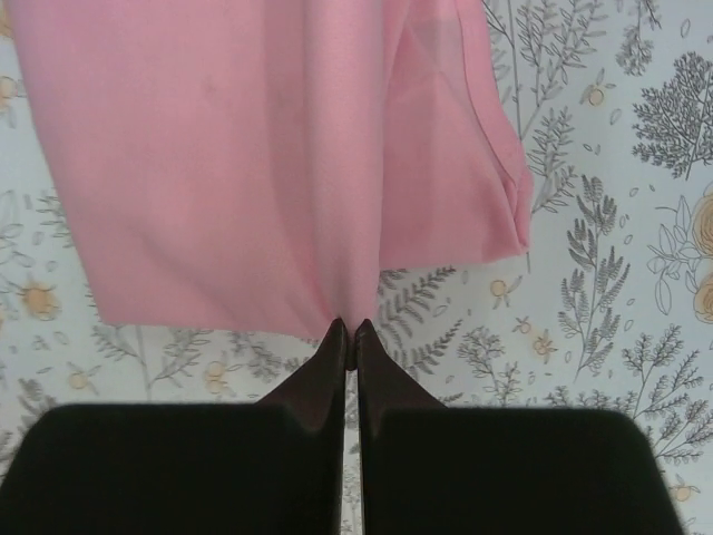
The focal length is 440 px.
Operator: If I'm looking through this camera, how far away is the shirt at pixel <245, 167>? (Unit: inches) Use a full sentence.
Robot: From the lens, the shirt at pixel <245, 167> is about 7.7 inches away.
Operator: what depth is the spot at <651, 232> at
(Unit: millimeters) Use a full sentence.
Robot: Looking through the camera, the spot at <651, 232> is about 230 millimeters away.
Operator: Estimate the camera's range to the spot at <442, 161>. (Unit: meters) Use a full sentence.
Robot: The spot at <442, 161> has a depth from the camera of 0.208 meters.
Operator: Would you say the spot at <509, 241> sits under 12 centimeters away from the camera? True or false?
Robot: false
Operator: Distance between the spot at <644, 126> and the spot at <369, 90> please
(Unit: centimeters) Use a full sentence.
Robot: The distance separating the spot at <644, 126> and the spot at <369, 90> is roughly 15.6 centimeters.
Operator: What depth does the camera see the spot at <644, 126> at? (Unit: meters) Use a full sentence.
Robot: The range from the camera to the spot at <644, 126> is 0.220 meters.
